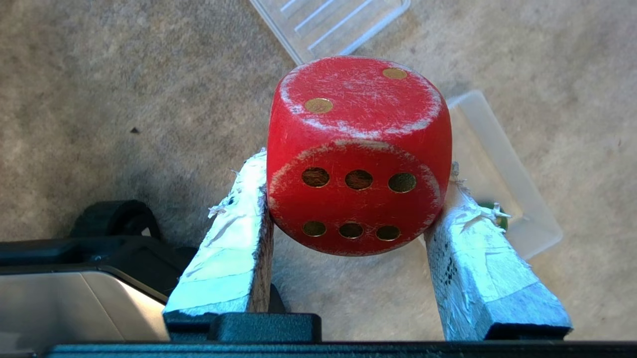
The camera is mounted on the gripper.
What distance is the spot at x=574, y=301 from the camera at?
A) 585 mm B) 372 mm C) 237 mm
A
Is the spot at x=205, y=180 out past 900 mm from the camera?
A) Yes B) No
B
Which has the larger depth value, the spot at x=177, y=91 or the spot at x=351, y=306?
A) the spot at x=351, y=306 B) the spot at x=177, y=91
A
Looking at this photo, what's the depth of the spot at x=181, y=119?
A) 336 mm B) 507 mm
B
Need to know the nearer one: the spot at x=43, y=127 or the spot at x=83, y=222.
A) the spot at x=43, y=127 B) the spot at x=83, y=222
B
Let me check the distance from the spot at x=43, y=127 to the spot at x=181, y=119.
A) 453 mm B) 229 mm C) 115 mm D) 899 mm
B
how far apart the spot at x=83, y=222 and the spot at x=574, y=301
A) 406 mm B) 817 mm C) 576 mm
B
